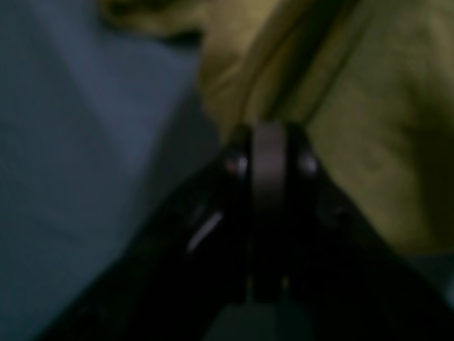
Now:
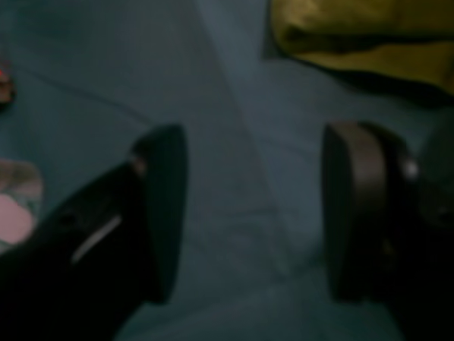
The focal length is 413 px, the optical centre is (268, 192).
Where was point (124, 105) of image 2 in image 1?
out of view
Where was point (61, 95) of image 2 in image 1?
out of view
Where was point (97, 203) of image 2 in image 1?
on the gripper
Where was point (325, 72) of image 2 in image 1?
[154, 40]
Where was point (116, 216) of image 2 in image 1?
on the gripper
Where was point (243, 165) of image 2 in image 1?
[92, 146]
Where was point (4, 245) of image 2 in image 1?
out of view
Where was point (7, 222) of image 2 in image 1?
out of view
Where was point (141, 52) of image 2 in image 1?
out of view
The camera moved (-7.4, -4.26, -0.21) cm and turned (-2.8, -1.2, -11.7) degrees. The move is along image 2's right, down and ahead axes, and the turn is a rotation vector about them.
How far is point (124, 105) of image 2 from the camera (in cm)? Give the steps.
Match in image 1: out of view, so can't triangulate
Depth by eye: about 26.6 cm
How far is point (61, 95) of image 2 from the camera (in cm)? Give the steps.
Match in image 1: out of view, so can't triangulate
Depth by eye: about 27.8 cm
